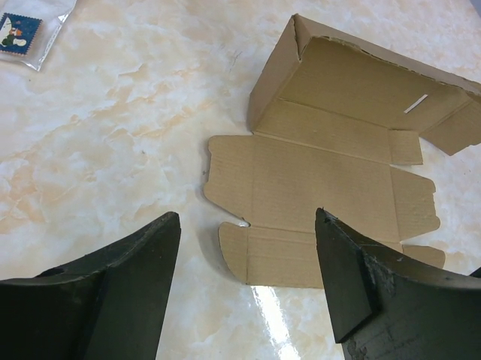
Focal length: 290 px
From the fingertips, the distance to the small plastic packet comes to 24.9 centimetres.
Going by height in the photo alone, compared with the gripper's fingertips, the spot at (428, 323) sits lower.
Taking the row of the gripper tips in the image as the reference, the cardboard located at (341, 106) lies above it.
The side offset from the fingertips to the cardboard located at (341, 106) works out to 10.3 centimetres right.
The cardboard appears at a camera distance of 32.0 centimetres.
